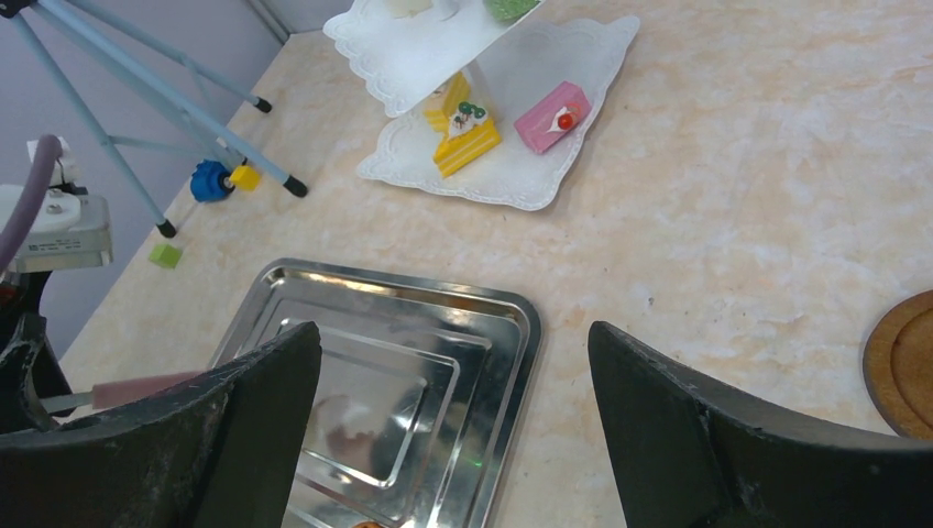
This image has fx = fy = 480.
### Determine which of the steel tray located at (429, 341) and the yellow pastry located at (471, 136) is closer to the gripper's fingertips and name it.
The steel tray

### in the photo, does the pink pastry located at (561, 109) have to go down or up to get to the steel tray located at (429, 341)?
Down

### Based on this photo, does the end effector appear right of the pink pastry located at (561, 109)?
Nope

